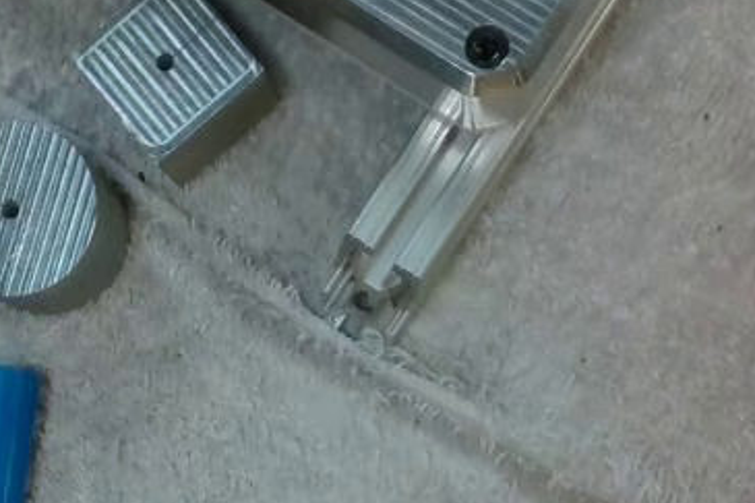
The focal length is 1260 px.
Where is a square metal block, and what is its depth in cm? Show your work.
Pixel: (172, 69)
Opposite edges: (124, 15), (232, 140)
Span in the image = sqrt((232 - 124)^2 + (140 - 15)^2) = 165 px
True span ≈ 4.3 cm
Depth = focal length * true span / span in the image = 1260 * 4.3 / 165 = 32.8 cm
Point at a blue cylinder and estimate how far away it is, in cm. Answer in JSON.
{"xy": [3, 410], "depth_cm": 35.1}
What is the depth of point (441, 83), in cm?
31.1
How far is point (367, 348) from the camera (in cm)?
35.4
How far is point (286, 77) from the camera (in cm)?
36.1
